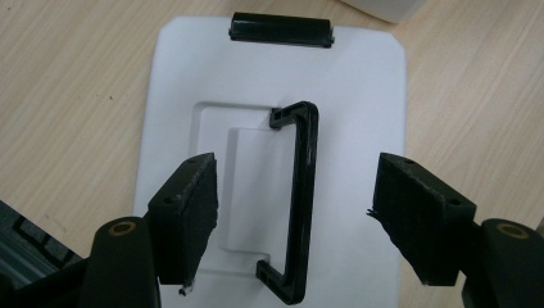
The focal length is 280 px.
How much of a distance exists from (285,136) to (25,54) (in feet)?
0.714

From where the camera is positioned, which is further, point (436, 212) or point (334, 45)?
point (334, 45)

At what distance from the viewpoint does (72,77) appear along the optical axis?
21.7cm

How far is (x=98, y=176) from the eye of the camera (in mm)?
211

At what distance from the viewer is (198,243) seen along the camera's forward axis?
0.083 meters

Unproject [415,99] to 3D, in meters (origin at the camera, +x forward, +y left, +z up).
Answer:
(0.212, -0.109, 0.042)

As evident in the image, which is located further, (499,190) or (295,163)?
(499,190)

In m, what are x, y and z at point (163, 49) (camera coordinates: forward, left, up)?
(0.190, 0.075, 0.072)

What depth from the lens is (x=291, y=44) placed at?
0.623 feet

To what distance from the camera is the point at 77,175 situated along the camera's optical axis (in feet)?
0.695

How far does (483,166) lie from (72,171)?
0.312 meters

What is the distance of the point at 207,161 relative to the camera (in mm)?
97

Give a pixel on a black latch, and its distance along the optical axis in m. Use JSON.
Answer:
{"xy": [282, 30], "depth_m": 0.187}

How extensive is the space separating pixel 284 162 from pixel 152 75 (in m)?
0.108

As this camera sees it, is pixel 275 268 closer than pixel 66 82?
Yes

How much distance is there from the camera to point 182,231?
0.072m

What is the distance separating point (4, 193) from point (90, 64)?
0.386 feet

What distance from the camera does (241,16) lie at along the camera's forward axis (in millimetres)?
189
